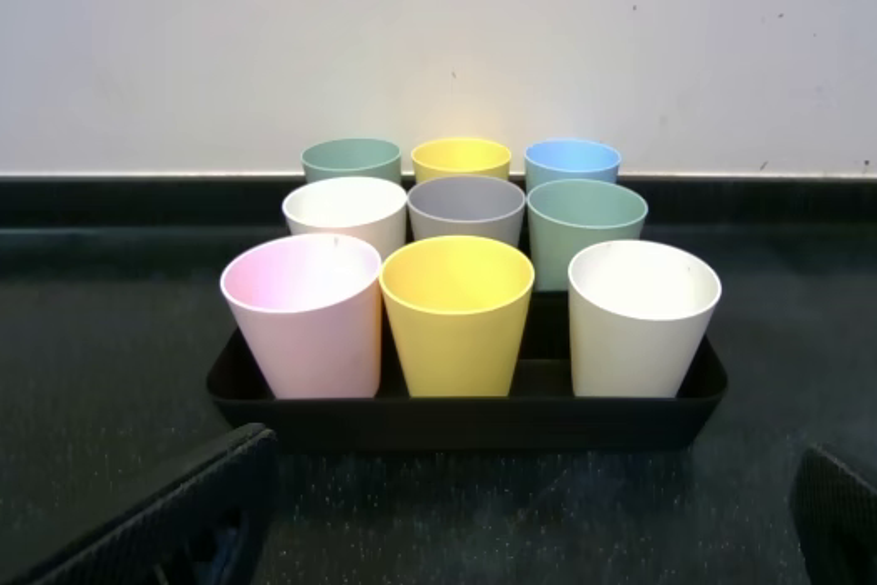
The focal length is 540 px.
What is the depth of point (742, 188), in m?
0.493
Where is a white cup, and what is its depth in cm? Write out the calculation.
Position in the image: (643, 286)
Opposite edges: (644, 241), (644, 396)
Span in pixels = 396 - 241 = 155 px
Physical span ~ 8.5 cm
Depth = focal length * physical span / span in pixels = 540 * 8.5 / 155 = 29.6 cm
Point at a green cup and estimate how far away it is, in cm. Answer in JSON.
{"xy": [583, 211], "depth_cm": 36.7}
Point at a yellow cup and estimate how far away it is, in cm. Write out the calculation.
Position in the image: (455, 278)
Opposite edges: (456, 236), (456, 395)
Span in pixels = 395 - 236 = 159 px
Physical span ~ 8.5 cm
Depth = focal length * physical span / span in pixels = 540 * 8.5 / 159 = 28.9 cm
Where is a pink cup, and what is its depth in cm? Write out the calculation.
Position in the image: (298, 284)
Opposite edges: (300, 236), (300, 396)
Span in pixels = 396 - 236 = 160 px
Physical span ~ 8.6 cm
Depth = focal length * physical span / span in pixels = 540 * 8.6 / 160 = 29.0 cm
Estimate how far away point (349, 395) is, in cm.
28.1
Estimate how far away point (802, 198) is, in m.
0.503
